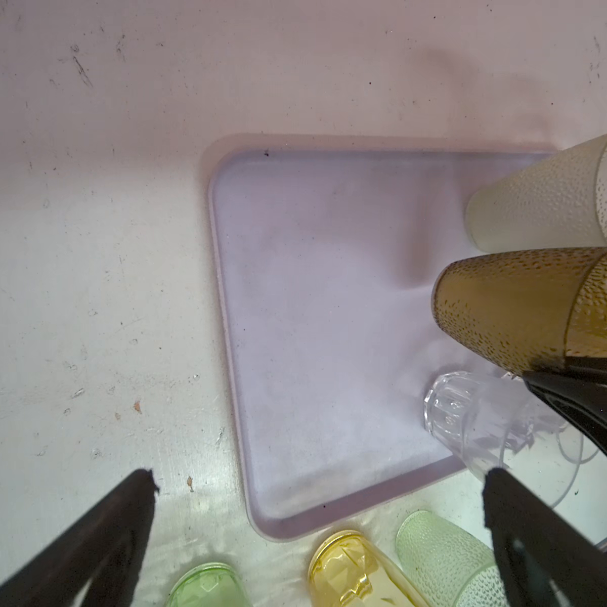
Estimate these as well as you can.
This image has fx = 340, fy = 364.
Before approaching the tray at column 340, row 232, how far must I move horizontally and vertically to be lined up?
Answer:
Right by 0.02 m and up by 0.01 m.
Distance between end-effector fingertips and the pale green dimpled tumbler at column 448, row 565?
Answer:
About 0.24 m.
Tell me the along-axis distance from the gripper's tips to the tray.
Answer:
About 0.20 m.
